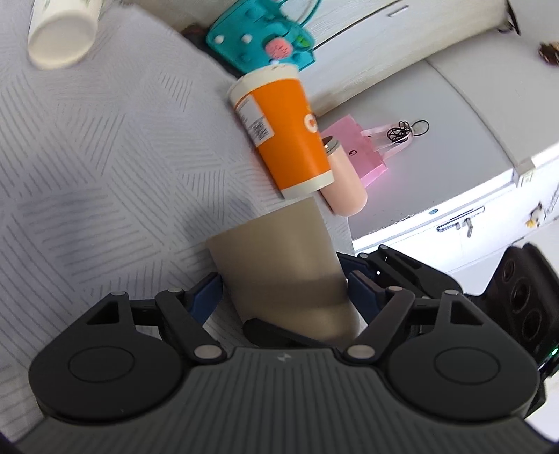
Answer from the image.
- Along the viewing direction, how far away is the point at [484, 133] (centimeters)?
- about 70.2 centimeters
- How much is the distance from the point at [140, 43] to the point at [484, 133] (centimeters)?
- about 102.0 centimeters
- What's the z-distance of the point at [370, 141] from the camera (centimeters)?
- about 94.2 centimeters
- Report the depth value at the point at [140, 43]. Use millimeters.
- about 183 millimeters
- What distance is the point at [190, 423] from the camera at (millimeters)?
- about 35 millimeters
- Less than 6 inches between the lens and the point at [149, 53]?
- nope
